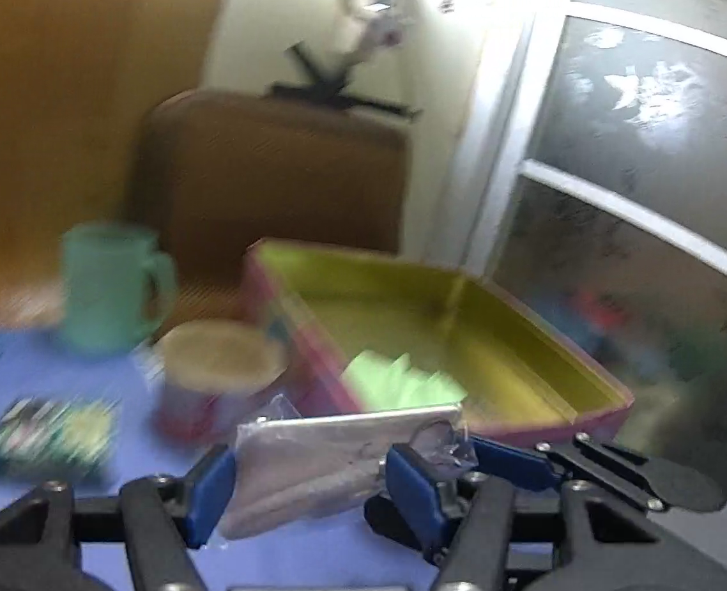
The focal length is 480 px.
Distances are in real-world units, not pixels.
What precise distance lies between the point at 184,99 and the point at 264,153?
0.333 ft

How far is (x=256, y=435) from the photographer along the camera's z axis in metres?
0.138

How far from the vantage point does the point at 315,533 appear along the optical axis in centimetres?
24.6

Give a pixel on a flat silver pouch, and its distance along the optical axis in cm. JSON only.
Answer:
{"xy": [321, 460], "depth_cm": 14.9}

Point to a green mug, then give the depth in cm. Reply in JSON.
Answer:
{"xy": [106, 287], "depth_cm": 33.8}

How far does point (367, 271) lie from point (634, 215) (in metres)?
0.362

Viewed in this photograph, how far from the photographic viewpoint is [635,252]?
1.806ft

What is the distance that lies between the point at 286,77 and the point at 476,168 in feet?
1.084

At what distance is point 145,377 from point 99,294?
3.05 inches

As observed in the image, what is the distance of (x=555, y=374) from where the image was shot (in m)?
0.489

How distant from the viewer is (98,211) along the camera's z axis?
0.406 meters

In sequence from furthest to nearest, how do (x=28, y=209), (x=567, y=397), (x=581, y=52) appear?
(x=581, y=52) > (x=567, y=397) > (x=28, y=209)

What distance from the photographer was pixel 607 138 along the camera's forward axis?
1.854 ft

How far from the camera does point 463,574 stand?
62 mm

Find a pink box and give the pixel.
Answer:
[499, 426]

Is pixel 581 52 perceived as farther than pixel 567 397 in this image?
Yes

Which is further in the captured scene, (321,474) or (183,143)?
(183,143)

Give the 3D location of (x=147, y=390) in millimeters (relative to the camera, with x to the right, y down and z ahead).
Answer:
(-161, 69, 324)

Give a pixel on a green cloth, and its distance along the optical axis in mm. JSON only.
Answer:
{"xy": [397, 384], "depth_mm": 395}

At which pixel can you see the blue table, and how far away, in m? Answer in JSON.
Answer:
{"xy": [154, 460], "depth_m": 0.259}

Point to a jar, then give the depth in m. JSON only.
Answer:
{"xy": [217, 352], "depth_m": 0.307}

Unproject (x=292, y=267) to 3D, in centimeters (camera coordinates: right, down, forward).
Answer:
(-7.6, -3.0, 50.6)

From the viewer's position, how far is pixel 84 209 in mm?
395
